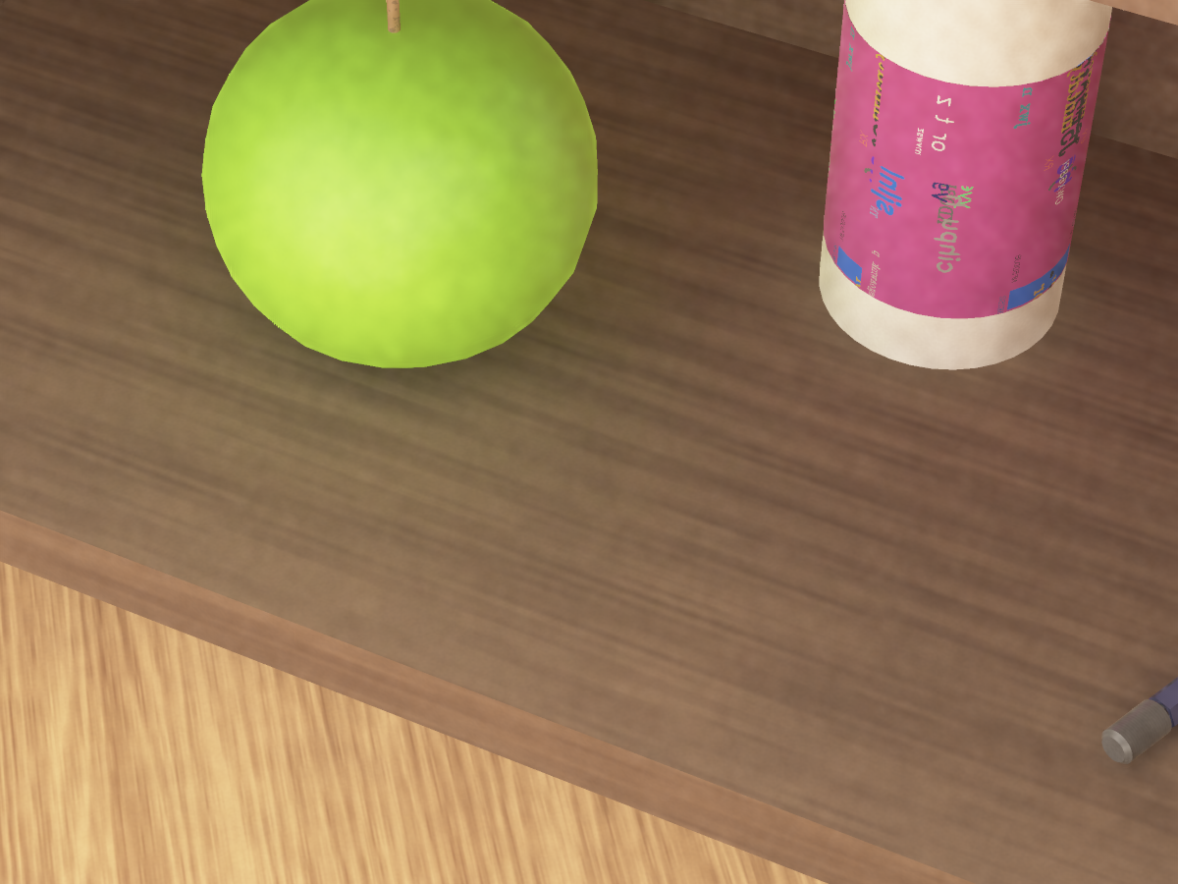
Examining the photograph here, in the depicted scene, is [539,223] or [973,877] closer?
[973,877]

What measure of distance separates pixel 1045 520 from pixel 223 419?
0.560 ft

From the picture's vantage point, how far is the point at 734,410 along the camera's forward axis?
592 mm

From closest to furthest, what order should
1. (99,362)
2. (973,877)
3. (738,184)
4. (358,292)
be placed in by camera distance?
(973,877)
(358,292)
(99,362)
(738,184)

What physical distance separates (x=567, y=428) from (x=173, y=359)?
8.6cm

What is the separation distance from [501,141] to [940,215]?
0.299ft

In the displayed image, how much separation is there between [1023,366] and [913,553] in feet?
0.198

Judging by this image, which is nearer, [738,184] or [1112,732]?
[1112,732]

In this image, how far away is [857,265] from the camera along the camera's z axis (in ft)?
1.945

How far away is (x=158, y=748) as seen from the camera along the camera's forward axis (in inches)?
21.64

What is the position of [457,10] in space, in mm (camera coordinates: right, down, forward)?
(-26, -87, 566)

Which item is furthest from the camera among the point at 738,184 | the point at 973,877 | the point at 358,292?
the point at 738,184

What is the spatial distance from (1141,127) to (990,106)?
0.111 m

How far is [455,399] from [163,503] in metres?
0.065

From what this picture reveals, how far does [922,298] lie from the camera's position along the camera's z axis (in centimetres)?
58.7

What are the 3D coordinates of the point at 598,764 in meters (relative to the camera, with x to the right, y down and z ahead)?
(0.002, 0.061, 0.537)

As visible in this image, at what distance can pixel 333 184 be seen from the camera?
54.7cm

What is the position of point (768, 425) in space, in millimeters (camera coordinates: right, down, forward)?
(37, -3, 589)

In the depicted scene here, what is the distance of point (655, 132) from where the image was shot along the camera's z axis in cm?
65.4

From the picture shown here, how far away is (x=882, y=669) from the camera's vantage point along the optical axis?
1.783 ft

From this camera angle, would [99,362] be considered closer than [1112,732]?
No

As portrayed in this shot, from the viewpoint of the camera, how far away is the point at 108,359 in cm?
60.0

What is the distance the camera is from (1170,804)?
522 millimetres
